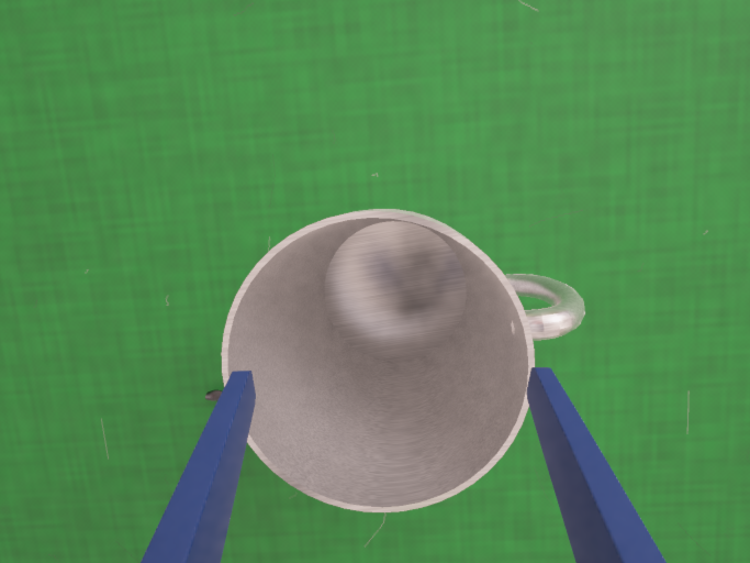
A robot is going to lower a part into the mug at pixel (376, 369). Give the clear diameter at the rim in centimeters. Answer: 8.8 cm
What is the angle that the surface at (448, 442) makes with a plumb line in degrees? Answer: 1°
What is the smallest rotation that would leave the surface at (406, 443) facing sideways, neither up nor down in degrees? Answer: 2°
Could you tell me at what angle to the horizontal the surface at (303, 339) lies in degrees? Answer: 86°
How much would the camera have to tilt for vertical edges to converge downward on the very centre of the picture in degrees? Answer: 11°
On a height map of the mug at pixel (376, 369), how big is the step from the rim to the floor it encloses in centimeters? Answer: 12.0 cm
